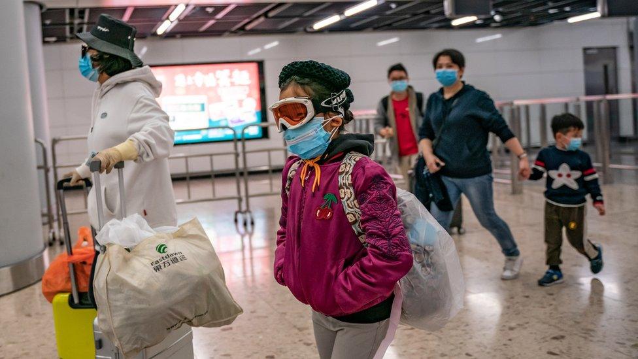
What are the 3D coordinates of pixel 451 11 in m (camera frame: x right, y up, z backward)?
(1.85, 2.34, -9.67)

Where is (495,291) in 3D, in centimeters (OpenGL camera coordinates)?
(127, -80, -496)

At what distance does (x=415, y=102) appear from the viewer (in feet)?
23.8

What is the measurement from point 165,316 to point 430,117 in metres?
3.19

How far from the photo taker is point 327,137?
2117 millimetres

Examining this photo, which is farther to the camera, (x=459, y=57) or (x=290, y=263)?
(x=459, y=57)

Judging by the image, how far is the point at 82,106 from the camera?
15781mm

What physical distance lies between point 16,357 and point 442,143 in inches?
123

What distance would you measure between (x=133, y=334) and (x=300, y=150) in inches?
36.1

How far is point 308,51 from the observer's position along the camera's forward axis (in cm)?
1716

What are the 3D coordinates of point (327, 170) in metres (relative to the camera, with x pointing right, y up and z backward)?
(0.02, 0.03, -2.09)

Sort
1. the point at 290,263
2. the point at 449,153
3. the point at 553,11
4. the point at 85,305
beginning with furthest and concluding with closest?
1. the point at 553,11
2. the point at 449,153
3. the point at 85,305
4. the point at 290,263

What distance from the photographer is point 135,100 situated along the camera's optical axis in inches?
131

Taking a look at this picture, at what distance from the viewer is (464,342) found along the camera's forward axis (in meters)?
3.94

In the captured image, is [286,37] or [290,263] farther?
[286,37]

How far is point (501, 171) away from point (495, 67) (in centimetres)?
723

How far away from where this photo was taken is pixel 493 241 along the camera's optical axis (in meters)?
6.87

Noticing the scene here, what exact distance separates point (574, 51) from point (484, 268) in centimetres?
1529

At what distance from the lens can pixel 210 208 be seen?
1077 cm

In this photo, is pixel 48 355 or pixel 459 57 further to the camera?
pixel 459 57

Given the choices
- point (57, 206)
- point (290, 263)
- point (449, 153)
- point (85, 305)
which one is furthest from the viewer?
point (57, 206)

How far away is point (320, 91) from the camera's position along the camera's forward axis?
2.11 meters

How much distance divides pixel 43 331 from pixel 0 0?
285 cm
